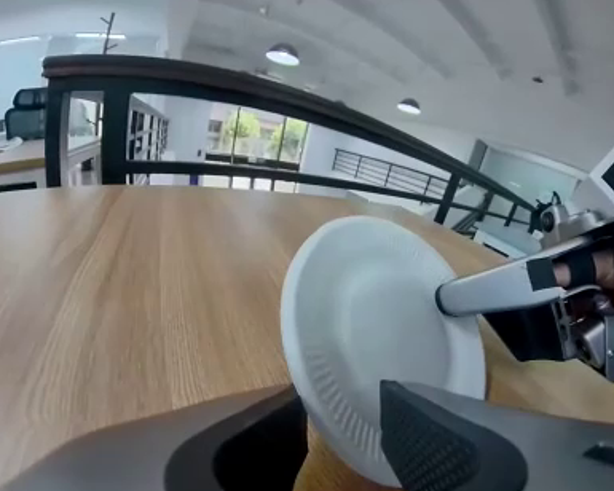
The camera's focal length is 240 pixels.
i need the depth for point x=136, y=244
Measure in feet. 0.8 feet
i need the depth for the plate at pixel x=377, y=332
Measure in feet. 0.4 feet
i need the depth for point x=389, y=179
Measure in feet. 20.2 feet
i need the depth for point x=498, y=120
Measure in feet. 13.5 feet
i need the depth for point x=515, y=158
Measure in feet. 14.9 feet
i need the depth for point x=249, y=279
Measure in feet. 0.8 feet
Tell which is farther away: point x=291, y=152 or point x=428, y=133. Point x=291, y=152
